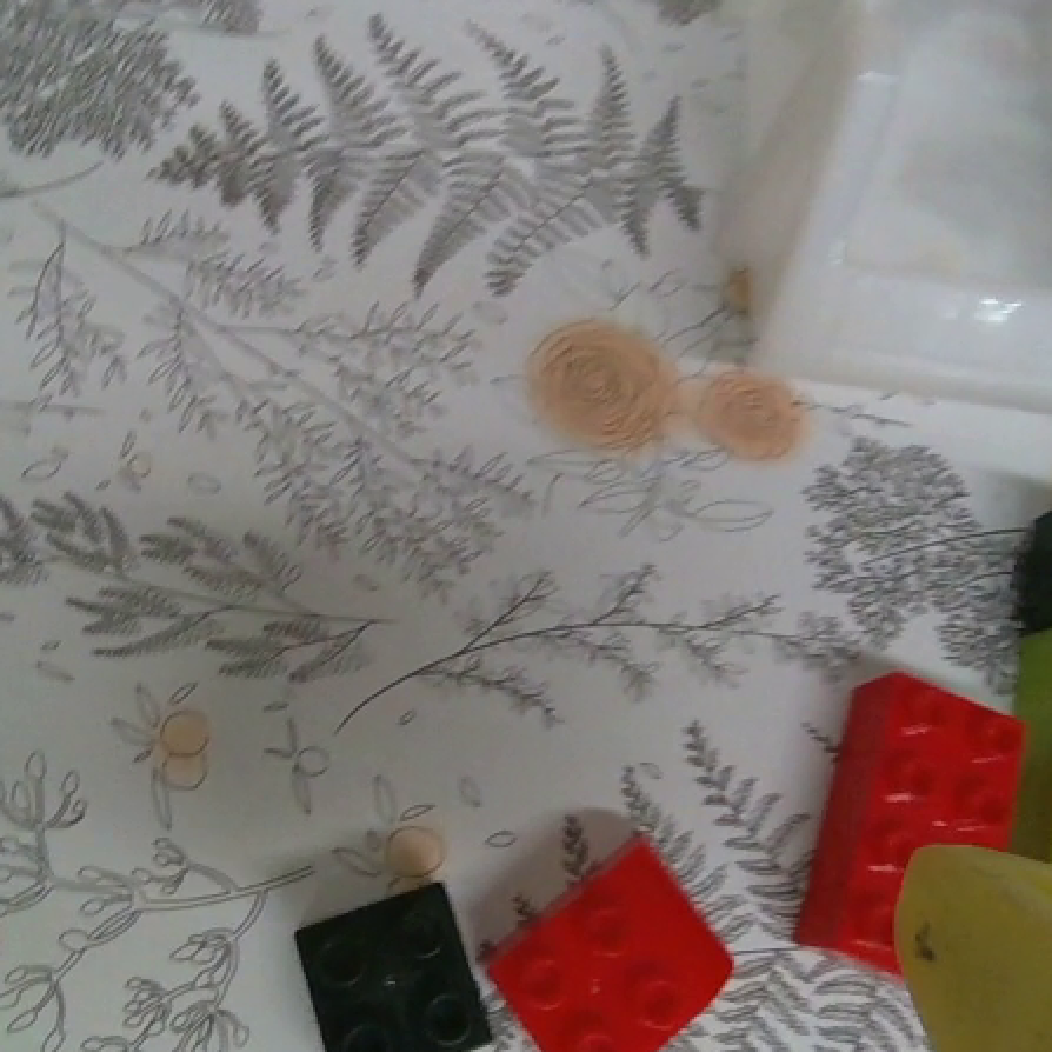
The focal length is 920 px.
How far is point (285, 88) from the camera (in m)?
0.270
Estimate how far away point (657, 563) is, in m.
0.231
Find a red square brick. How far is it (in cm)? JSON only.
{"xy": [608, 970], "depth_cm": 18.2}
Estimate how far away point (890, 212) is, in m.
0.271
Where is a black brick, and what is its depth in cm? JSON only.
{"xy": [394, 989], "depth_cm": 17.6}
